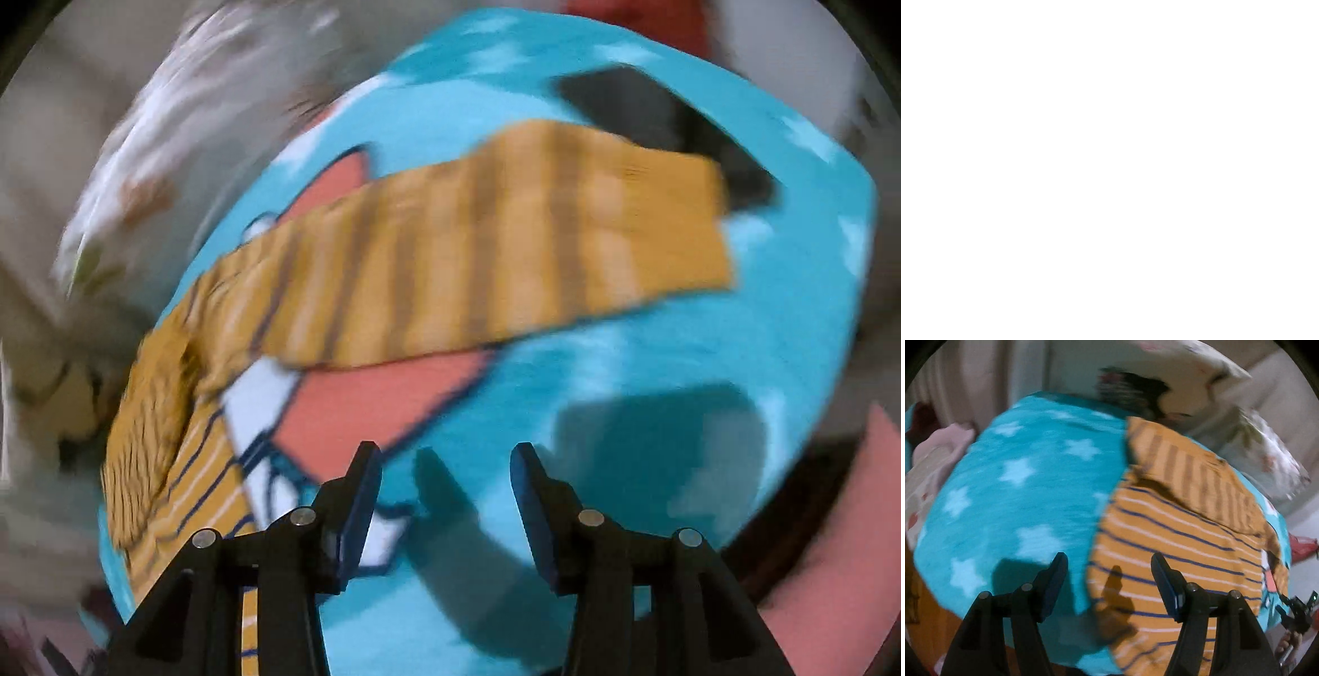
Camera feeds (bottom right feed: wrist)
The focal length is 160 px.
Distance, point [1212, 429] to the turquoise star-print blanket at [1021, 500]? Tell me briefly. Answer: The real-world distance between point [1212, 429] and the turquoise star-print blanket at [1021, 500] is approximately 51.5 cm.
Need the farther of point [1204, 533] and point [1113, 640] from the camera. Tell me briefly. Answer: Of point [1204, 533] and point [1113, 640], the more remote from the camera is point [1204, 533].
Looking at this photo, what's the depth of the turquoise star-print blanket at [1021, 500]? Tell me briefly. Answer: In camera coordinates, the turquoise star-print blanket at [1021, 500] has a depth of 19.0 cm.
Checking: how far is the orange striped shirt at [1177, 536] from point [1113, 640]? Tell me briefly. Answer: Going straight from the orange striped shirt at [1177, 536] to point [1113, 640] covers 16.3 cm.
